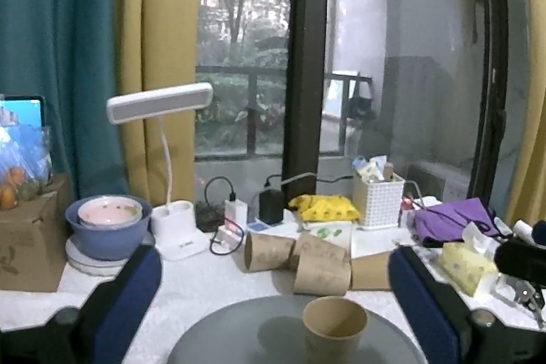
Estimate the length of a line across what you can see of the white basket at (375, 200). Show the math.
True span ≈ 11.4 cm
Edges: (353, 202), (401, 200)
Span in pixels = √((401 − 353)² + (202 − 200)²) = 48 px
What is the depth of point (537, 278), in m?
0.12
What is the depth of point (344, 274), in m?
0.47
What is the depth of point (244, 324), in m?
0.41
